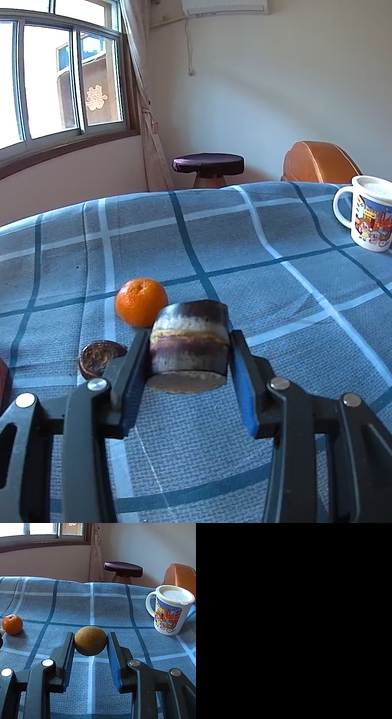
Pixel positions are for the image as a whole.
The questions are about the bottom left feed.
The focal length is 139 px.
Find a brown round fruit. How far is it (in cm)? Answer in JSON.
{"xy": [90, 640], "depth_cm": 10.5}
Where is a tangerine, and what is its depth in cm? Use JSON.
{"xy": [12, 624], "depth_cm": 25.0}
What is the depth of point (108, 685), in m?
0.174
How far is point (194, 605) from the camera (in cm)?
31.3
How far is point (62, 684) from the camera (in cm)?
6.4
